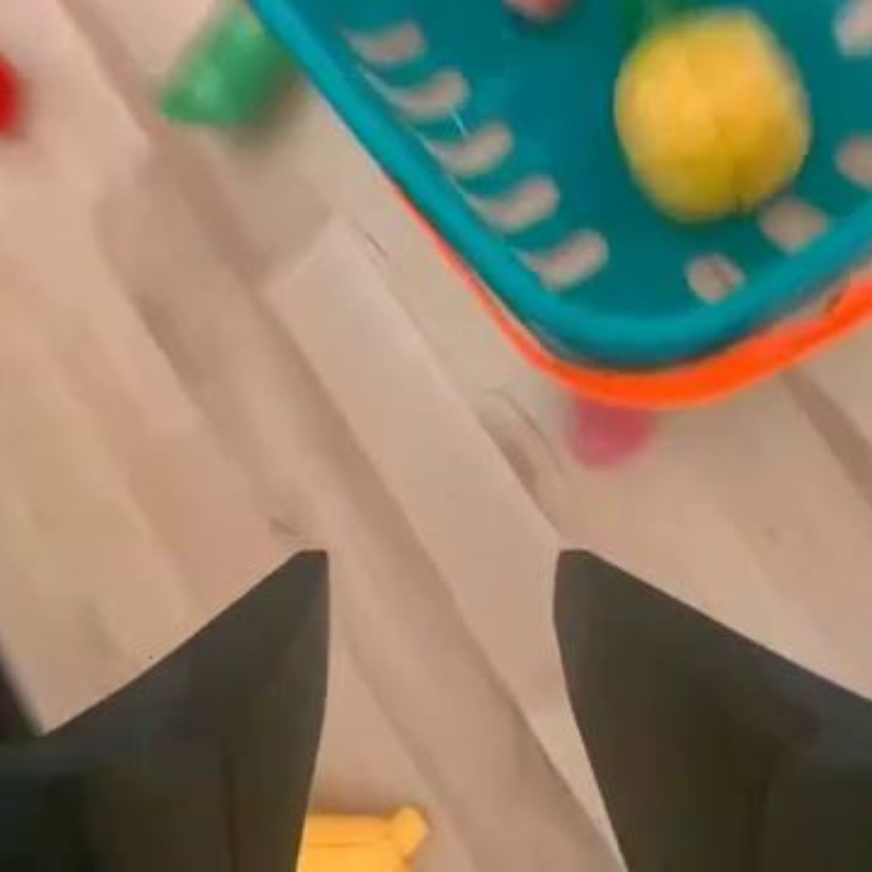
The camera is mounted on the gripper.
Which edge of the yellow chunk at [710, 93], left or right as the camera sees it, should a person grab to hold it at the end nearest the gripper? left
Would you be wrong to say the yellow chunk is in neither the centre nor the right of the picture? yes
